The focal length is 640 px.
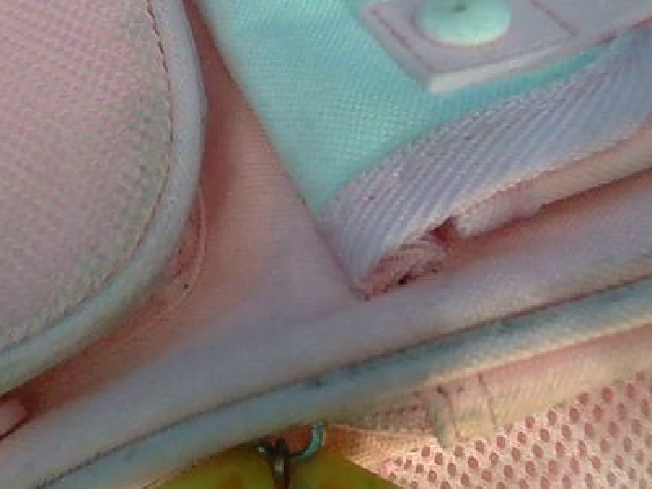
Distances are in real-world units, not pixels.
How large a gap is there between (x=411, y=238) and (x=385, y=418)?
0.025 metres

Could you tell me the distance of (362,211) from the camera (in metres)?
0.088

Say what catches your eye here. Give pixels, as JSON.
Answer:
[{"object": "small metal zip ring", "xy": [289, 445]}]

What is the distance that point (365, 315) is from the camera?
84mm

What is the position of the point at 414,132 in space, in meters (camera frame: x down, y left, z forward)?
(-0.016, -0.012, 0.090)

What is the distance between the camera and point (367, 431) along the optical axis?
8.8cm

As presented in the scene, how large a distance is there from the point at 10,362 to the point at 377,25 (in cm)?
7.3

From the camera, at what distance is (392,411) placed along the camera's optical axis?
8.7 centimetres

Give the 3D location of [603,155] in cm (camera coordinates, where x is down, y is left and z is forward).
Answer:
(-1.2, -3.6, 8.6)

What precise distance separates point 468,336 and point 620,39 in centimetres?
4.7

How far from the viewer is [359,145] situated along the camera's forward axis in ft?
0.302

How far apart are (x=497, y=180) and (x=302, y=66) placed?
37mm

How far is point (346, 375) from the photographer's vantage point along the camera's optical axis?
0.083 metres

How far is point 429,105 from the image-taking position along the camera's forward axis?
9.2 cm

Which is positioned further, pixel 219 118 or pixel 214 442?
pixel 219 118

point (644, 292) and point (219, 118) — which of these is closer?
point (644, 292)

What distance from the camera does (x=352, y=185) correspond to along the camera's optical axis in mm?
90
